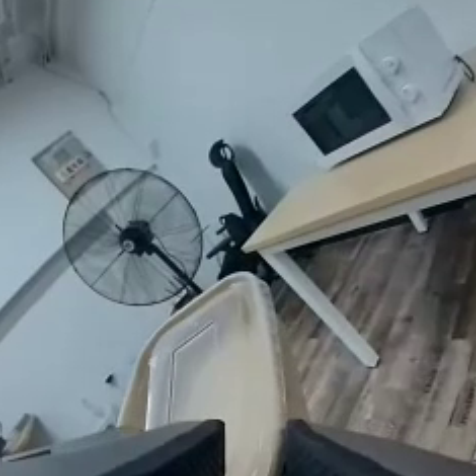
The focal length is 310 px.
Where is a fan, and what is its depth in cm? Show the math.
Pixel: (134, 240)
Opposite edges: (63, 236), (201, 236)
Span in pixels = 201 - 63 = 138 px
Real span ~ 81.3 cm
Depth = focal length * real span / span in pixels = 310 * 81.3 / 138 = 182.6 cm
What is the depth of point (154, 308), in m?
3.08
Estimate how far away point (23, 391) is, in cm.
234.1
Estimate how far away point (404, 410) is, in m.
1.05
